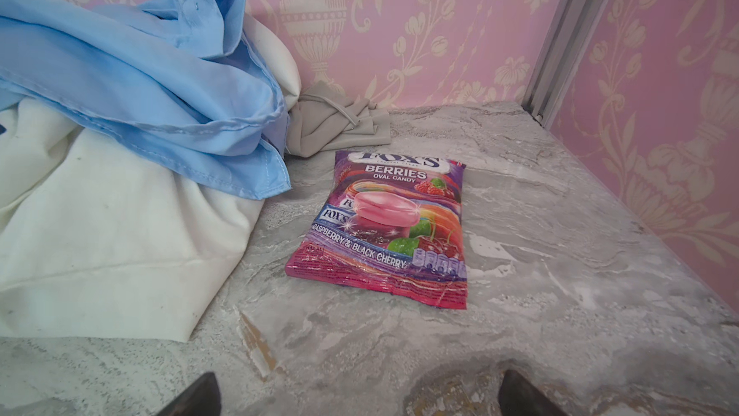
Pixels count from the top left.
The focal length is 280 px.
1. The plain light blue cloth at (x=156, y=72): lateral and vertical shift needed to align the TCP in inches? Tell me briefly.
That's 5.5 inches left and 3.4 inches up.
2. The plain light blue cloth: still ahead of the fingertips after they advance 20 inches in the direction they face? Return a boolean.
False
